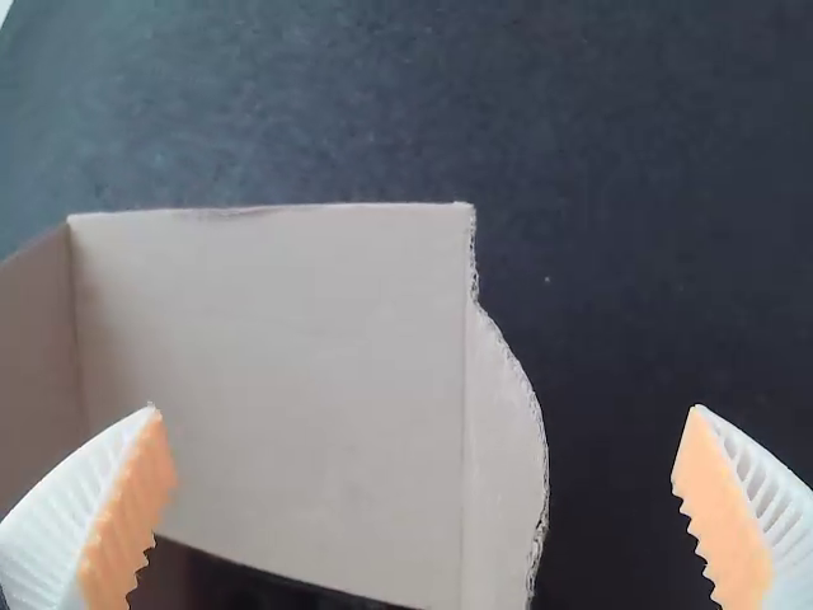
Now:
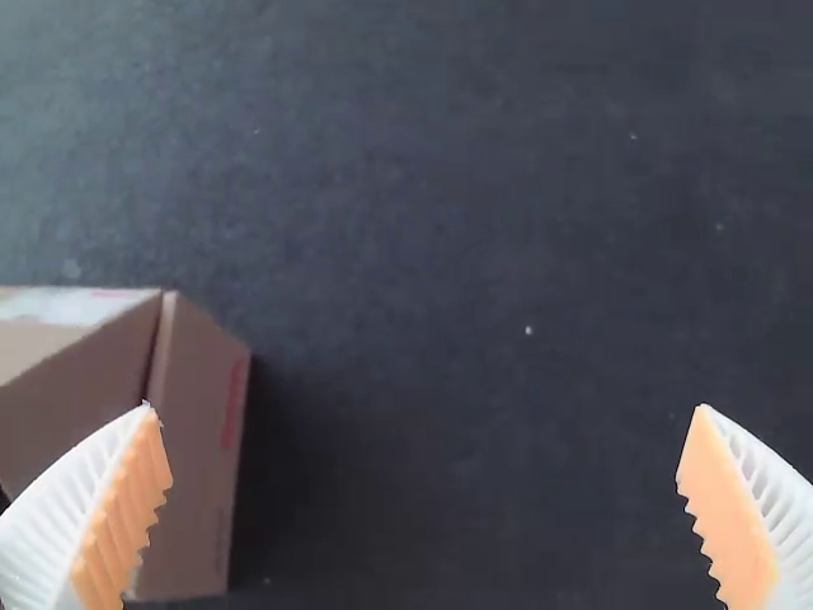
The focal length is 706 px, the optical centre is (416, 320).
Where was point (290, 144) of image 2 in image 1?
[596, 304]
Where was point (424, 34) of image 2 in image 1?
[755, 154]
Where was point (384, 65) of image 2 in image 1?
[710, 196]
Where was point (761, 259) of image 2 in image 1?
out of view
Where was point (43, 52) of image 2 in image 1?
[207, 80]
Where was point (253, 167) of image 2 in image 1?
[547, 331]
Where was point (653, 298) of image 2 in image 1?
out of view
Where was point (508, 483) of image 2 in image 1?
out of view
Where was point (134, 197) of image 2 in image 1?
hidden
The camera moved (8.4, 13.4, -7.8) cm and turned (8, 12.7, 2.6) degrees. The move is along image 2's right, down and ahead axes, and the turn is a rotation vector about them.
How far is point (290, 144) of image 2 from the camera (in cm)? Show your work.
In image 1: (596, 304)
Lens distortion: too large to triangulate
Depth ≈ 38.5 cm
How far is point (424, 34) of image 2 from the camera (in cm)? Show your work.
In image 1: (755, 154)
Lens distortion: too large to triangulate
Depth ≈ 39.9 cm
